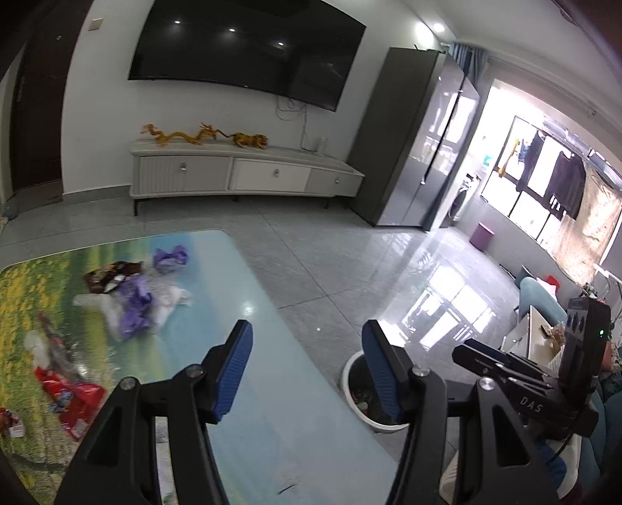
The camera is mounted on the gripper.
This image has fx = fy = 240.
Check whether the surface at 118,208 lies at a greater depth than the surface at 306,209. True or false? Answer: false
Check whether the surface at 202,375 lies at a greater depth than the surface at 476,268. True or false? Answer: false
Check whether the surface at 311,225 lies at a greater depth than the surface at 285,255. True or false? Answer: true
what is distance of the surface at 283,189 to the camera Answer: 1.70 metres or so.
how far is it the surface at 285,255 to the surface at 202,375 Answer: I'd say 1.27 metres.
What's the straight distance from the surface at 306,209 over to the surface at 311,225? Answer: Just about 0.28 metres.
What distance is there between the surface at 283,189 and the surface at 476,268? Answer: Approximately 2.35 metres.
